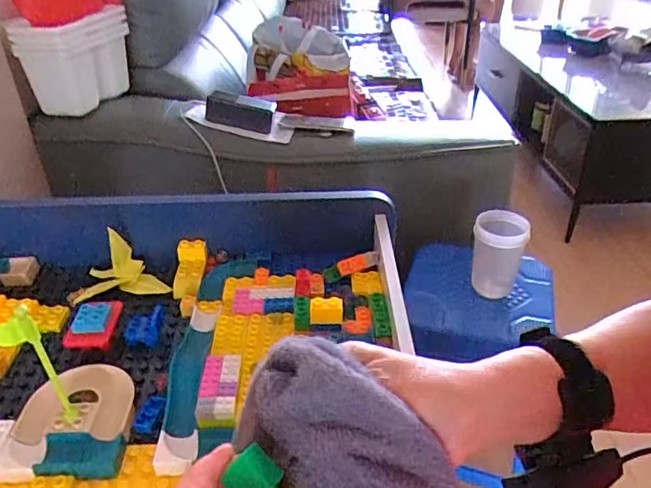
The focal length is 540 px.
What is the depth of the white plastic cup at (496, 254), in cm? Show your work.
Edge pixels: (510, 210), (481, 296)
Physical span: about 15.5 cm
Apparent span = sqrt((510 - 481)^2 + (296 - 210)^2) = 91 px
Depth = focal length * physical span / apparent span = 540 * 15.5 / 91 = 92.0 cm
